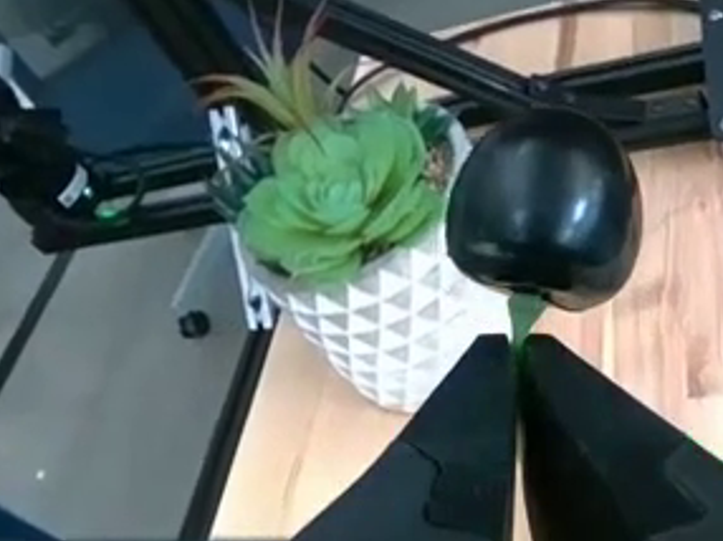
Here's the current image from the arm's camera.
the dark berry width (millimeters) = 26
